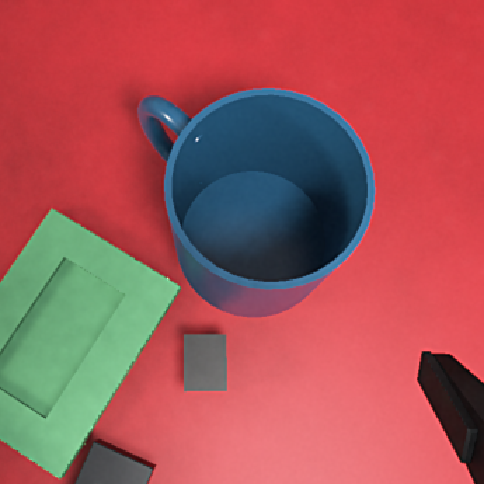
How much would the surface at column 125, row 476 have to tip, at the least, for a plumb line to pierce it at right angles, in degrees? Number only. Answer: 0
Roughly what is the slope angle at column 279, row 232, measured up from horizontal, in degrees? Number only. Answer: 0
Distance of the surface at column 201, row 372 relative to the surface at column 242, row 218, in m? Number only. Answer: 0.090
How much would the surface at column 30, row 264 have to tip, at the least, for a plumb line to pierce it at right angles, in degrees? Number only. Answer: 0
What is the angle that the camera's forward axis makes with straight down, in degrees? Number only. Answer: 14
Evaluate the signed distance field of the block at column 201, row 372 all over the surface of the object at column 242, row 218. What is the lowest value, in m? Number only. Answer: 0.013
